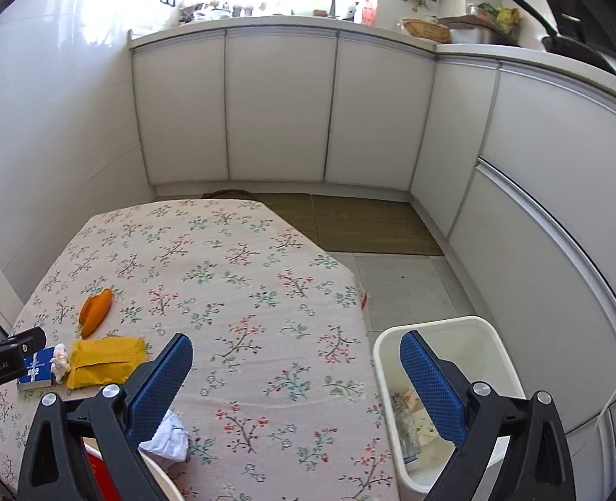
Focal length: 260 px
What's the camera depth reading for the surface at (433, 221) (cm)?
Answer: 96.4 cm.
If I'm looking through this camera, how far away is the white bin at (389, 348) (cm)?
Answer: 32.0 cm.
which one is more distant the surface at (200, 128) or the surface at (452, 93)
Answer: The surface at (200, 128).
